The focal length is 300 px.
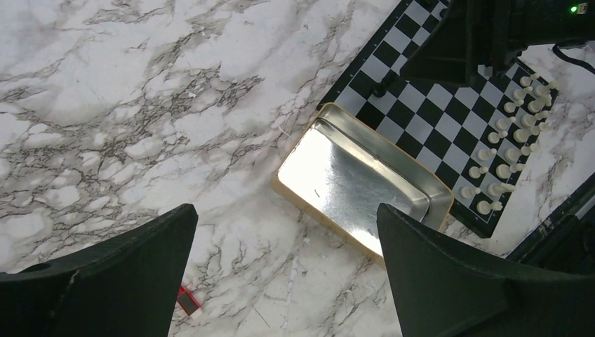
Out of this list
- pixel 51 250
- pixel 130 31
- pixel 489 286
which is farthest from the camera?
pixel 130 31

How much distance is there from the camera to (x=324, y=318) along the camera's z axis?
1.130ft

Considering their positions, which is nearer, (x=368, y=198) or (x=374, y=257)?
(x=374, y=257)

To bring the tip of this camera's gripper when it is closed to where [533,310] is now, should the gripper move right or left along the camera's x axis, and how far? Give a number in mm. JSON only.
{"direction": "right", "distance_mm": 48}

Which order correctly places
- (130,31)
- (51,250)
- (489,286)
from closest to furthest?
(489,286), (51,250), (130,31)

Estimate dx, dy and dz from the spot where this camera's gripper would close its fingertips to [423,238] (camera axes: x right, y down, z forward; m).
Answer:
(0.047, 0.002, -0.052)

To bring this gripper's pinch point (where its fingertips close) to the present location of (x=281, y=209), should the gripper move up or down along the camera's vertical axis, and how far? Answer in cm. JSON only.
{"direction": "down", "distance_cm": 2.6}

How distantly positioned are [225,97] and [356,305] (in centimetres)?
29.5

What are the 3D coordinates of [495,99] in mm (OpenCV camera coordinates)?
(287, -107, 444)

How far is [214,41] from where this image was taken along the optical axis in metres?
0.39

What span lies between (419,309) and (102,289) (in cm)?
9.3

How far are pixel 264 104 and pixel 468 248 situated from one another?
32.9 cm

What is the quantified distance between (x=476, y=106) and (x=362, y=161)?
0.20 meters

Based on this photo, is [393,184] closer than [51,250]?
No

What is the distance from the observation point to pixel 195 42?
1.260ft

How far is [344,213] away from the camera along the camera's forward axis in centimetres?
37.2

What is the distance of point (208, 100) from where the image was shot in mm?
371

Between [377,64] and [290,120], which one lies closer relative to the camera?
[290,120]

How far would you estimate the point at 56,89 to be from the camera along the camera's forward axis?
1.107 feet

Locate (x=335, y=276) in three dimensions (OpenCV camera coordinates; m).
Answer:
(0.042, 0.123, 0.357)

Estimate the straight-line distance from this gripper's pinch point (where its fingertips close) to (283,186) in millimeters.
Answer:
180

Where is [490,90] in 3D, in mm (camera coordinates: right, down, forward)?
(281, -120, 446)

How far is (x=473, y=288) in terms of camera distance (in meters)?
0.07

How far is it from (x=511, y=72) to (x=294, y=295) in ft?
1.50

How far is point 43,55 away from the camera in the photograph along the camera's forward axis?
34.2 cm

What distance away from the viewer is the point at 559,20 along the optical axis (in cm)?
22.1

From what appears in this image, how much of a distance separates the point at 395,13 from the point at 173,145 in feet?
1.18
